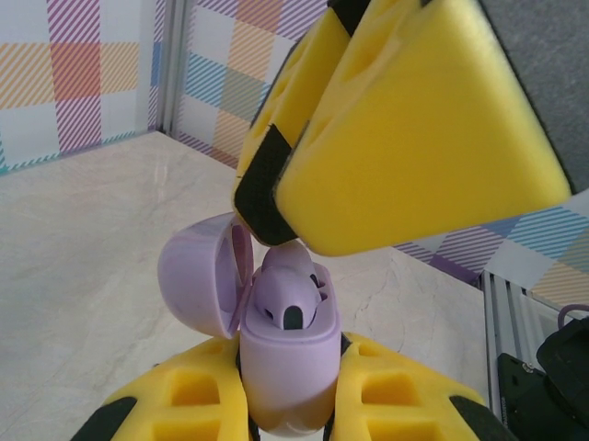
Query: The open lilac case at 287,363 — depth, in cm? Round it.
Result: Roughly 6 cm
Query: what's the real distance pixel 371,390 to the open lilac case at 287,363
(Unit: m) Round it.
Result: Roughly 0.02 m
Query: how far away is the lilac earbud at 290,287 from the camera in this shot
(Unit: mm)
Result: Roughly 68 mm
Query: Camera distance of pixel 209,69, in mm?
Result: Roughly 746 mm
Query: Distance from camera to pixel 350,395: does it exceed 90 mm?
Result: No
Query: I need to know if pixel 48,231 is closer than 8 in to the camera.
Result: No
